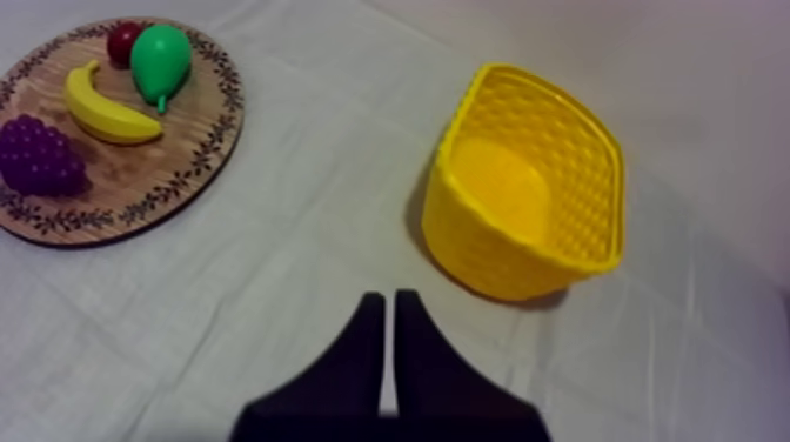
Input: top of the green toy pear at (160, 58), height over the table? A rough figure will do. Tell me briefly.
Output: Its top is 0.06 m up.
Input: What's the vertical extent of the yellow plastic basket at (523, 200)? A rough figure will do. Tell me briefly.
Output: I'd say 0.11 m.
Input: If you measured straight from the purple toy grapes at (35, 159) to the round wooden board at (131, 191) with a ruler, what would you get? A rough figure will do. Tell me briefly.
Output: approx 0.09 m
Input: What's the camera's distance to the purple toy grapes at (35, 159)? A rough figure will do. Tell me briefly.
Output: I'd estimate 0.28 m.
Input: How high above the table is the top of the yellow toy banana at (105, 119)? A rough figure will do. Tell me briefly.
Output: It reaches 0.03 m.
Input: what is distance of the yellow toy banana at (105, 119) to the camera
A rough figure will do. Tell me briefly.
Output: 0.34 m from the camera.
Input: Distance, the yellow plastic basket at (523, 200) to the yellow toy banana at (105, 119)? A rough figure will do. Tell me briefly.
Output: 0.43 m
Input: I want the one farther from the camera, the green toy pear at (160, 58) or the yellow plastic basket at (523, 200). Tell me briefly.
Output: The yellow plastic basket.
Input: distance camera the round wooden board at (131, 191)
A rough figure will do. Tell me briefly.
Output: Somewhere near 0.34 m.
